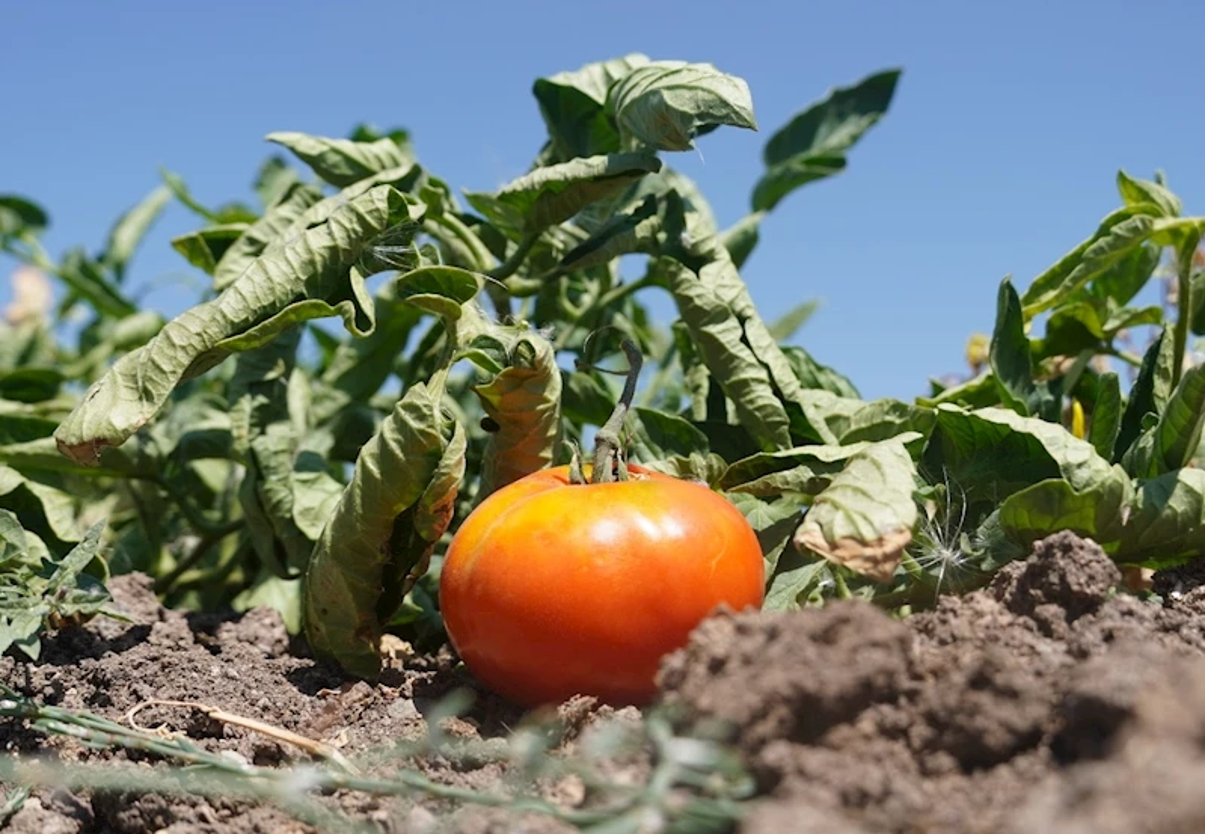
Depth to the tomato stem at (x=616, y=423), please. 0.468 m
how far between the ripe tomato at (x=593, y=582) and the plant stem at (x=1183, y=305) 0.189 m
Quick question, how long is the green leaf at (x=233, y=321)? 0.105 m
